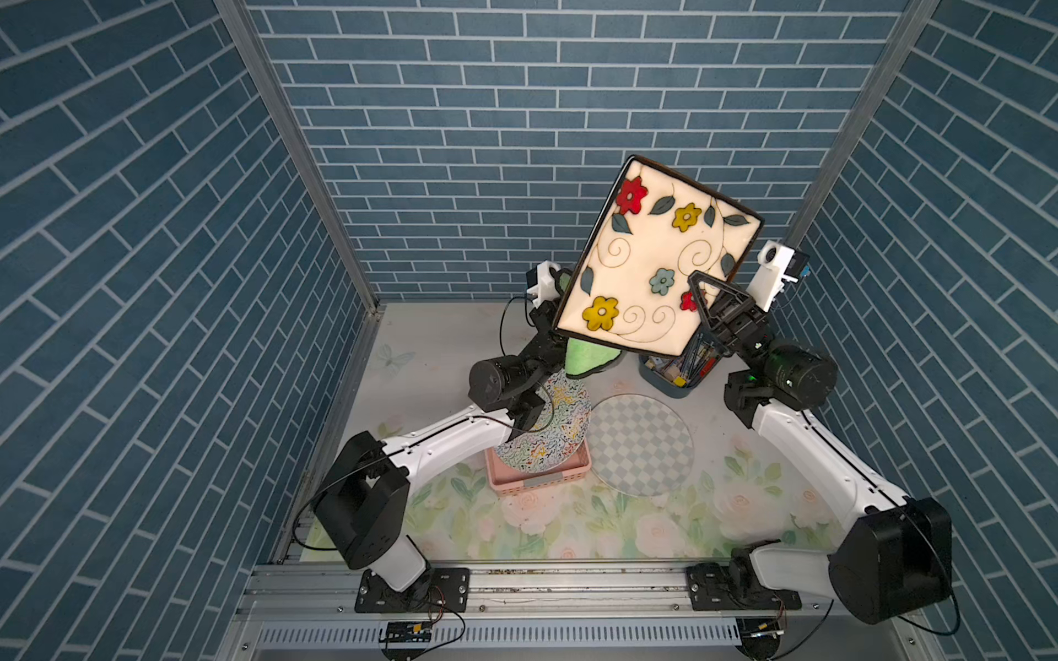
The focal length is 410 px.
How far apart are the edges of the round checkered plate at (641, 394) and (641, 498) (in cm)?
24.9
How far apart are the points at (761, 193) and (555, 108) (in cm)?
54.7
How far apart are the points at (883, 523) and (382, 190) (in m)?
1.09
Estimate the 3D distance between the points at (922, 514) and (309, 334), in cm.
109.5
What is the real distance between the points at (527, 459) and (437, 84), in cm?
79.7
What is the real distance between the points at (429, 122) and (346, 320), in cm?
58.1
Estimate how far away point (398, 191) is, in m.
0.99
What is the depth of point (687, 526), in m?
0.83
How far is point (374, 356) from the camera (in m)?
1.10
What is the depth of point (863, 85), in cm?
81.8
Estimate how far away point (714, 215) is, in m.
0.47
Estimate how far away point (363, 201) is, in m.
1.01
